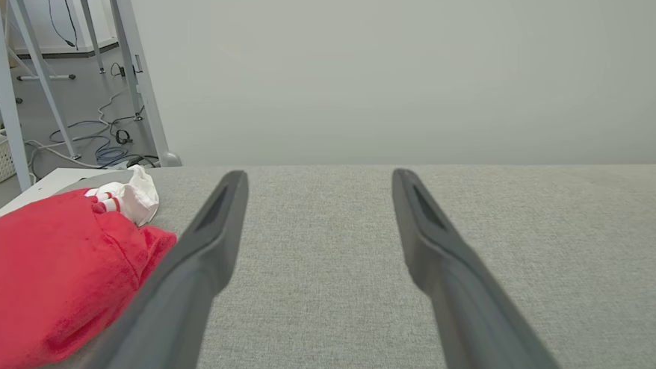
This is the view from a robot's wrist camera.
The range from the camera to pixel (462,145) is 690 millimeters.
Pixel (196,184) has a depth from the camera of 448 millimeters.
The nearer to the camera, of pixel (633,331) and pixel (417,142), is pixel (633,331).
In this image, the depth of pixel (62,83) is roughly 2161 millimeters.
Between pixel (472,300) and pixel (105,69), the nearer to the camera turns out to be pixel (472,300).
Measured in 3D, the distance from pixel (472,300) to pixel (462,145) is 666 millimeters.
